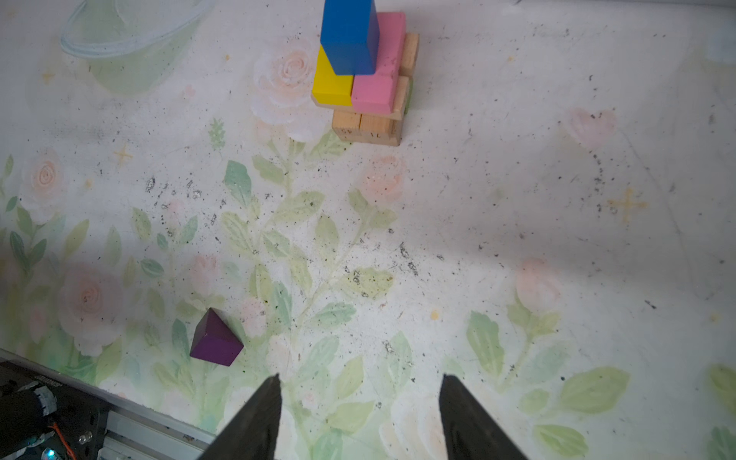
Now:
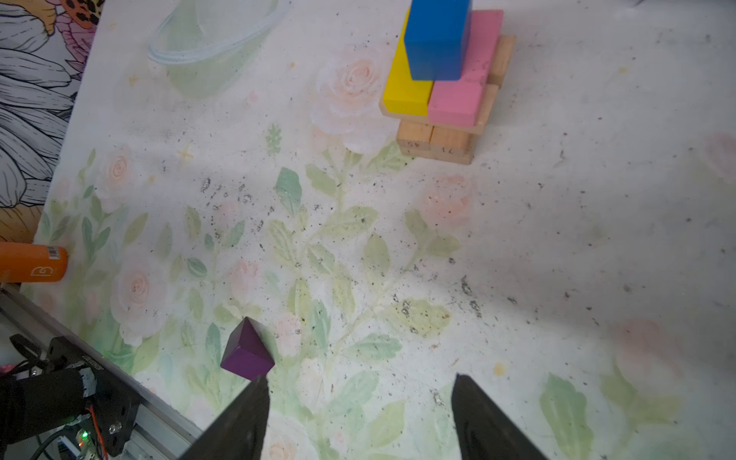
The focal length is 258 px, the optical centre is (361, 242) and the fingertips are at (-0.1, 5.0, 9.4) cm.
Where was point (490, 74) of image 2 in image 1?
[401, 67]
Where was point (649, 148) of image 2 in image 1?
[531, 122]
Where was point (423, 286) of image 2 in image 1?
[369, 256]
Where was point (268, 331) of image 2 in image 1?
[233, 317]
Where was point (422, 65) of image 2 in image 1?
[342, 61]
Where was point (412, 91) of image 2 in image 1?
[336, 85]
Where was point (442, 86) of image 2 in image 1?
[361, 79]
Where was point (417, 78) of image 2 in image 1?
[339, 73]
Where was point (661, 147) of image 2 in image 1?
[539, 121]
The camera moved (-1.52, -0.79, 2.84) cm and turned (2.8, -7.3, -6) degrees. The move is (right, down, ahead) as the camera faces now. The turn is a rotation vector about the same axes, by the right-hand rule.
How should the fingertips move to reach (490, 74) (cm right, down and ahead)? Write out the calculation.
Match in image 1: (401, 67)
Lens distortion: small
Corrected for the turn = (401, 67) rotated by (-2.8, 7.3, 6) degrees = (451, 86)
Parallax in x = 451 - 490 = -39 px
Pixels from centre = 451 - 361 = 90 px
Depth = (focal length * move right - pixels from centre * move ahead) / parallax = (258 * (-1.52) - 90 * 2.84) / (-39) = (-392.16 - 255.6) / (-39) = -647.76 / (-39) = 16.6 cm
Right of the camera ~ 8.4 cm
Down from the camera ~ -10.2 cm
Offset = (right, down, depth) - fingertips = (8.4, -10.2, 16.6) - (-0.1, 5.0, 9.4) = (8.5, -15.2, 7.2) cm
If I closed now, would that point be between the fingertips? no
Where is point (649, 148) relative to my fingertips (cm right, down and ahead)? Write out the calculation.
Match in image 1: (531, 122)
Lens distortion: small
Corrected for the turn = (531, 122) rotated by (-2.8, 7.3, 6) degrees = (591, 147)
Parallax in x = 591 - 649 = -58 px
Pixels from centre = 591 - 361 = 230 px
Depth = (focal length * move right - pixels from centre * move ahead) / parallax = (258 * (-1.52) - 230 * 2.84) / (-58) = (-392.16 - 653.2) / (-58) = -1045.36 / (-58) = 18.0 cm
Right of the camera ~ 20.2 cm
Down from the camera ~ -6.2 cm
Offset = (right, down, depth) - fingertips = (20.2, -6.2, 18.0) - (-0.1, 5.0, 9.4) = (20.3, -11.2, 8.6) cm
If I closed now, would that point be between the fingertips? no
